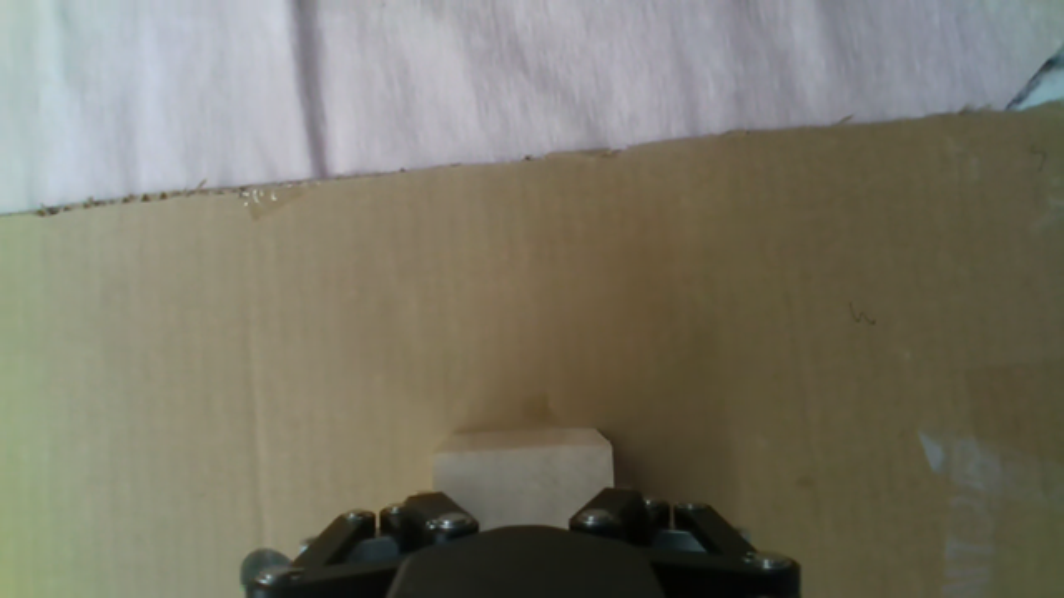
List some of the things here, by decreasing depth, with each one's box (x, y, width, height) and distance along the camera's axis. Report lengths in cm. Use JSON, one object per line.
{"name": "white cloth", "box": [0, 0, 1064, 213], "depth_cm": 31.8}
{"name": "brown cardboard sheet", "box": [0, 106, 1064, 492], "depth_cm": 30.9}

